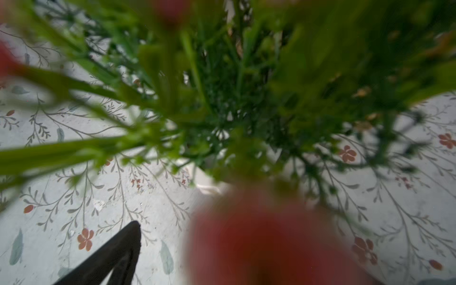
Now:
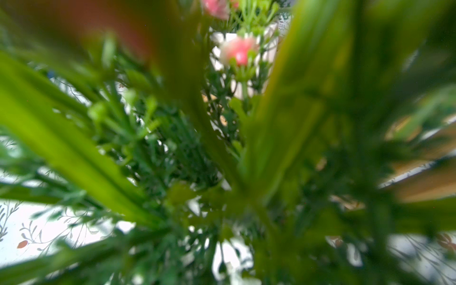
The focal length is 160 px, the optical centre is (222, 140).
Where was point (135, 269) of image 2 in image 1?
moved
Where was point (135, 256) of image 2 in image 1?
moved
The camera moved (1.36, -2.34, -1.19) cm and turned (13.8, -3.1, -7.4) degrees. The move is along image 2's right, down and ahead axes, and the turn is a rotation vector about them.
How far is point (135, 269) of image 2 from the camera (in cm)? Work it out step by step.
In image 1: it moved, so can't triangulate
Depth by eye ≈ 6.4 cm
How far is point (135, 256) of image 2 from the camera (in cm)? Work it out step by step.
In image 1: it moved, so can't triangulate
Depth by eye ≈ 6.7 cm
